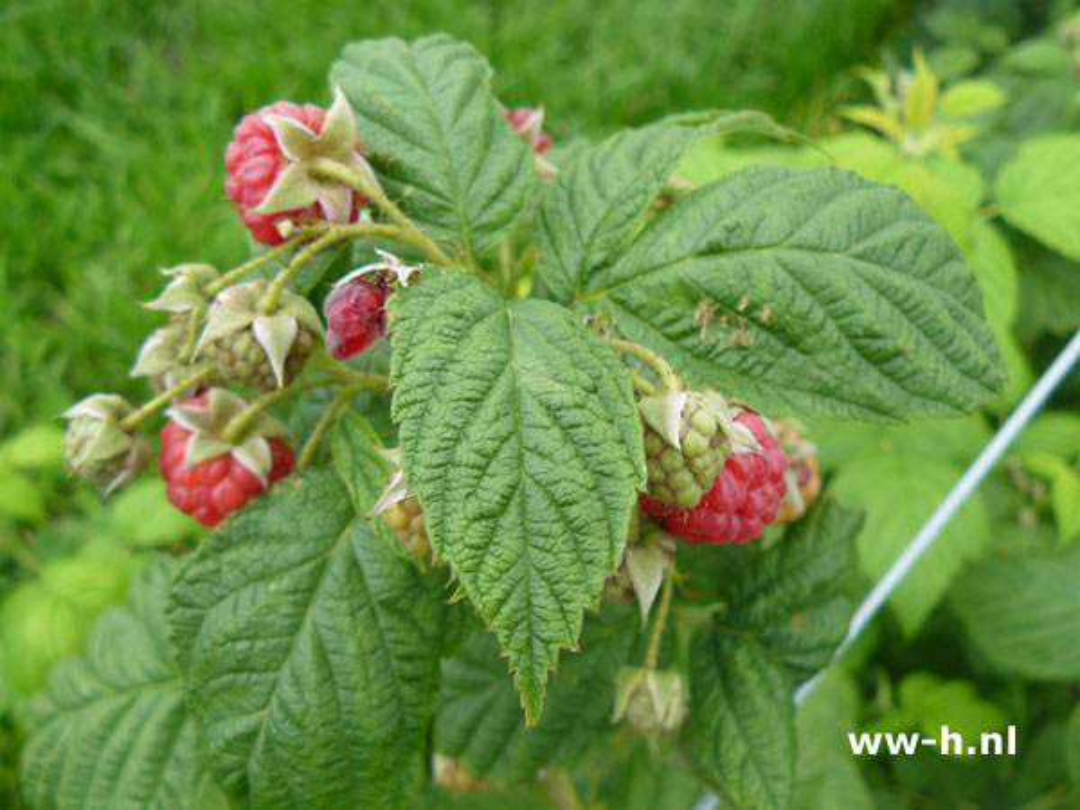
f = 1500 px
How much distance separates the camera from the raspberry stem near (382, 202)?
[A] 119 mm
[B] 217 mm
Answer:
B
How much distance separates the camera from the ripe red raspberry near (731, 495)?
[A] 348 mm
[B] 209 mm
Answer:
B
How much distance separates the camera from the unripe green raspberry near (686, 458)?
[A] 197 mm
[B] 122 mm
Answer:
A
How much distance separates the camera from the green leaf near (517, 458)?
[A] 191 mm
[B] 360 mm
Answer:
A
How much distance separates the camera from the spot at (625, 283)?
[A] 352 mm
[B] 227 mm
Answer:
B
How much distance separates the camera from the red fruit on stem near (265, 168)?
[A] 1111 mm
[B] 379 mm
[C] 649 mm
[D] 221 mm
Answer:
D
